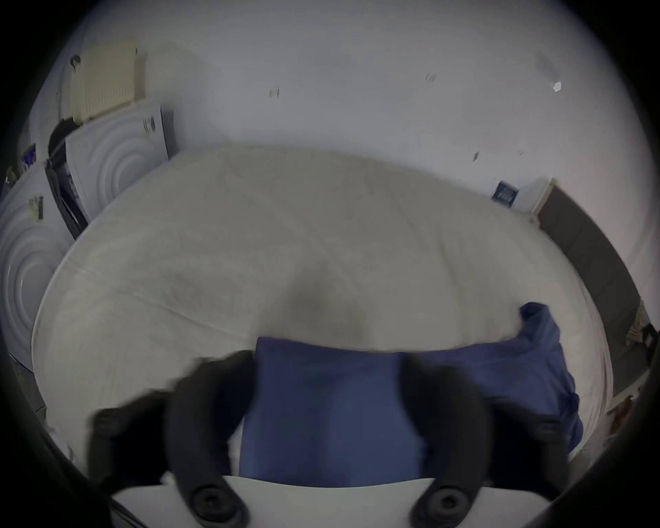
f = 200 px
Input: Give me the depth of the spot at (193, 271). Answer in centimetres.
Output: 24.5 centimetres
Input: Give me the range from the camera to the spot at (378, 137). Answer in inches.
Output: 28.5 inches
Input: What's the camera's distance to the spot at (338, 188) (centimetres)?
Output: 46.6 centimetres
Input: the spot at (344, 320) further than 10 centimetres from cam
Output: yes
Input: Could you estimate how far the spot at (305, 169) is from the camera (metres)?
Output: 0.535 metres
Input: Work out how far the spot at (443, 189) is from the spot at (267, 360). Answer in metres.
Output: 0.791 metres
